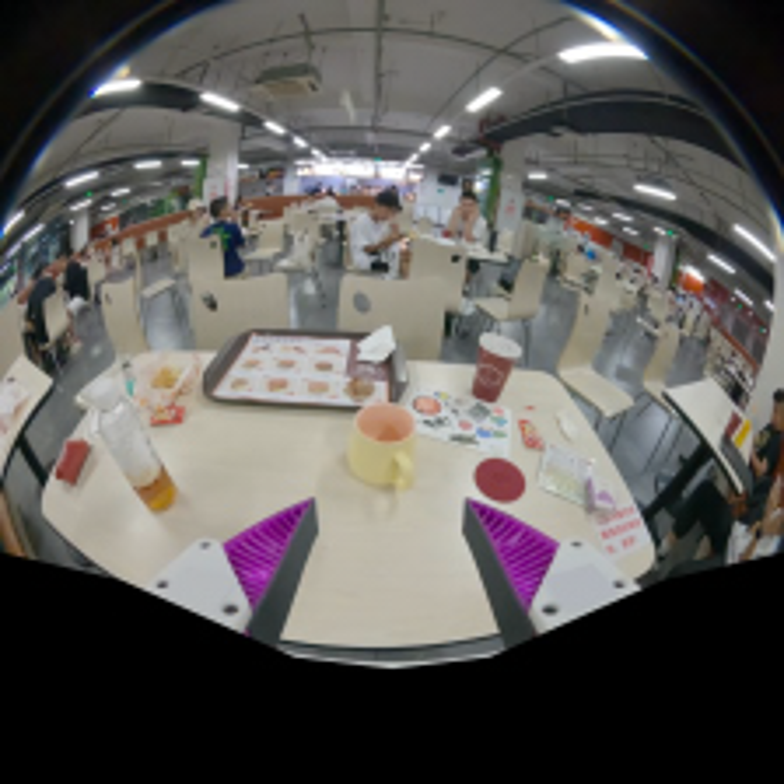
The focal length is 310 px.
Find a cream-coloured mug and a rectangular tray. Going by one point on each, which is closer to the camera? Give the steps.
Cream-coloured mug: at (383, 446), depth: about 38.4 cm
Rectangular tray: at (295, 369), depth: about 64.3 cm
Compare the depths: 38.4 < 64.3
Answer: cream-coloured mug
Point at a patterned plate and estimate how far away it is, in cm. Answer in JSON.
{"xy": [467, 421], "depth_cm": 56.8}
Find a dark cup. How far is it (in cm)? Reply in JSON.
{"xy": [495, 369], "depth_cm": 57.4}
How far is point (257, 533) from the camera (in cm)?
10.7
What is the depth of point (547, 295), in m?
4.703
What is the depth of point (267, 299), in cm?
87.4
